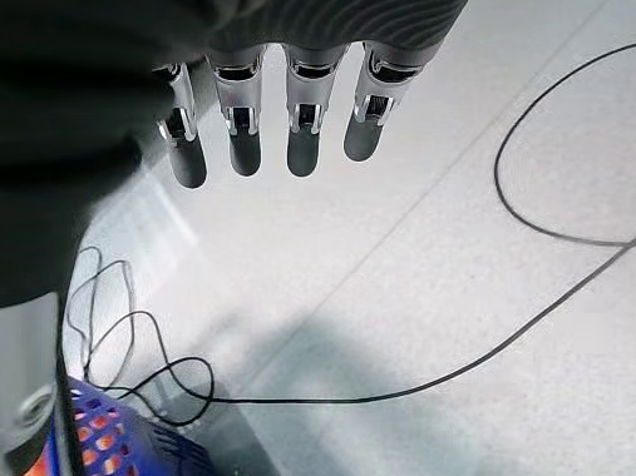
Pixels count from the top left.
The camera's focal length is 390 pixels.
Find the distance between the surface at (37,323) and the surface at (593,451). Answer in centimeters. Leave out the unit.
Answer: 56.6
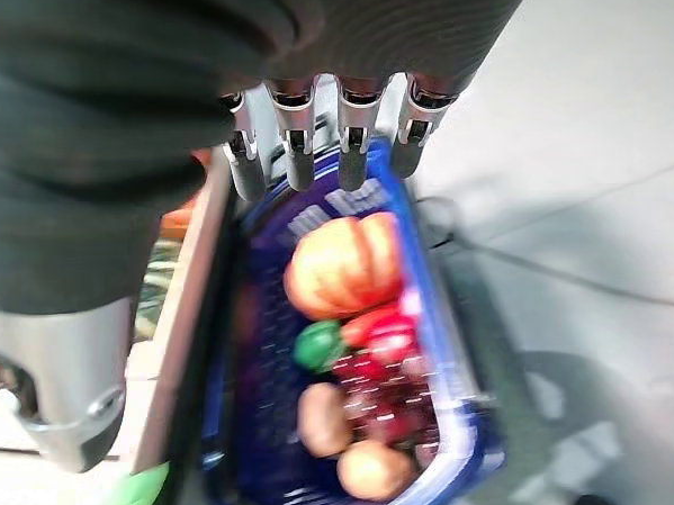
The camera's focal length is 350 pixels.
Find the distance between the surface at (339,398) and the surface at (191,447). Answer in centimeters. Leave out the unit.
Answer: 19.5
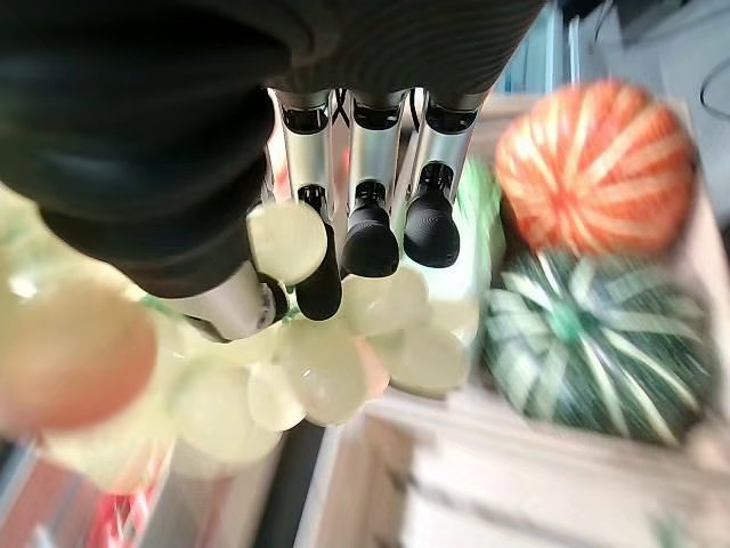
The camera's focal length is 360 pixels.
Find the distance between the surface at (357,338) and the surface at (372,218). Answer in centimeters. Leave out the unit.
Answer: 4.5
